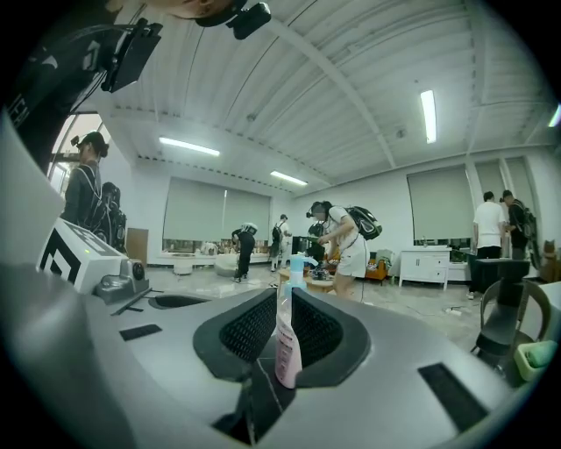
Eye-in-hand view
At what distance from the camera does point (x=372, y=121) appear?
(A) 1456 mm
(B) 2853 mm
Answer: A
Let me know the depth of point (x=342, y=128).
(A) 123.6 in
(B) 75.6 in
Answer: B
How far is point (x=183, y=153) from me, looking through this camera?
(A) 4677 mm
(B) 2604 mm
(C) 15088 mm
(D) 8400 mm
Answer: B
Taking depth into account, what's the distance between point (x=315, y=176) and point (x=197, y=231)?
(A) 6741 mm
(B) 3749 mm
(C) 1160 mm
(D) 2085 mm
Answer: B
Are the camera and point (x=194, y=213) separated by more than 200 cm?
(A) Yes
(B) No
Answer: A
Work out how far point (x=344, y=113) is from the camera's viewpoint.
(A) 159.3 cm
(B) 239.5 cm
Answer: A
